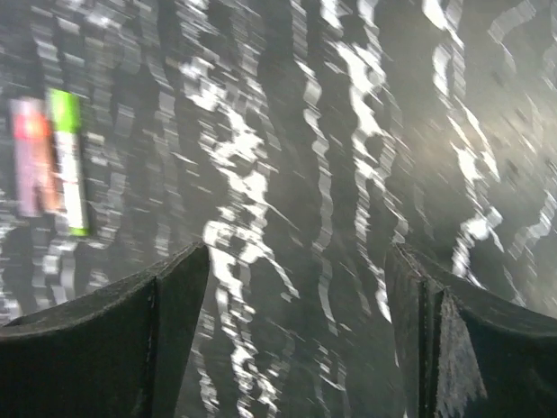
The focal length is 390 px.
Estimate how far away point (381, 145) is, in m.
0.261
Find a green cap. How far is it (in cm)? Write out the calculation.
Pixel: (63, 102)
Edge pixels: (64, 91), (64, 131)
Span in the image = 131 − 91 = 40 px
Real span ≈ 4.0 cm
Distance from the camera = focal length × real span / span in the image = 390 × 4.0 / 40 = 39.0 cm
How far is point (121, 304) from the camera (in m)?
0.086
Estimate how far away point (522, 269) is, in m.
0.229
